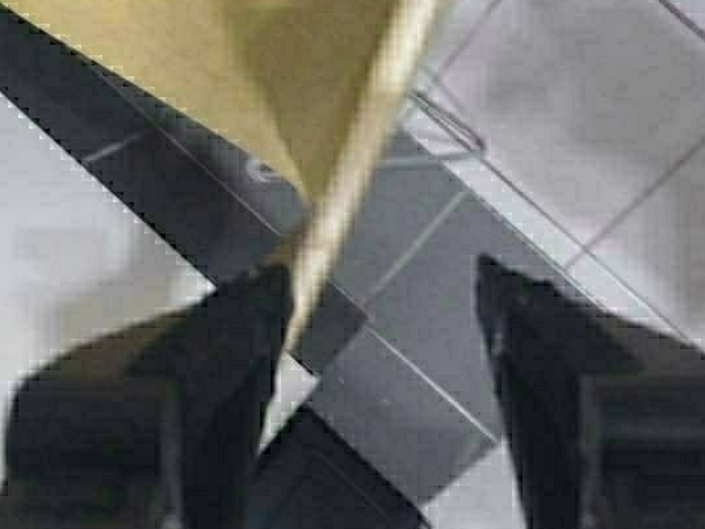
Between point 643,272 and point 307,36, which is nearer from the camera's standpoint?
point 307,36

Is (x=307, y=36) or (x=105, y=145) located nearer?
(x=307, y=36)

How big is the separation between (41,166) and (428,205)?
1.585ft

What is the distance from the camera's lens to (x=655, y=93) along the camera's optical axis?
914mm

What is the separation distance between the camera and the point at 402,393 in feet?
4.06

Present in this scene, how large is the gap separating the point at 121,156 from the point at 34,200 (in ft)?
0.53

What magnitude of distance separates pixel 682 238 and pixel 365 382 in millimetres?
511

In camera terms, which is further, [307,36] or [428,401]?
[428,401]

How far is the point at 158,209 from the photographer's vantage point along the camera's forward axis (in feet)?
3.79

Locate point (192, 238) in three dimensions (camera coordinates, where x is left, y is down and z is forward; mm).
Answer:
(214, -36, 1162)

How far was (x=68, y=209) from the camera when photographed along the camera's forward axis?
1062 mm

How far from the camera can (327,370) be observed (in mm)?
1286

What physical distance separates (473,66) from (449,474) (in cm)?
61.8

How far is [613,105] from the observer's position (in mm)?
938

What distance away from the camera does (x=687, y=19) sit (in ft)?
2.85

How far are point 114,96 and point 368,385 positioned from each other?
55.1cm

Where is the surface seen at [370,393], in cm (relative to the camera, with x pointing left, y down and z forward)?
(-2.8, 19.0, 126.8)

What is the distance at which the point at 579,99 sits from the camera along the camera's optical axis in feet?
3.12

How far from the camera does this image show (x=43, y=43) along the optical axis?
1210 millimetres

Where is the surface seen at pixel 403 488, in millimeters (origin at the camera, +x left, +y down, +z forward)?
(-81, 353, 1350)

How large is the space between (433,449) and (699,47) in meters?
0.69
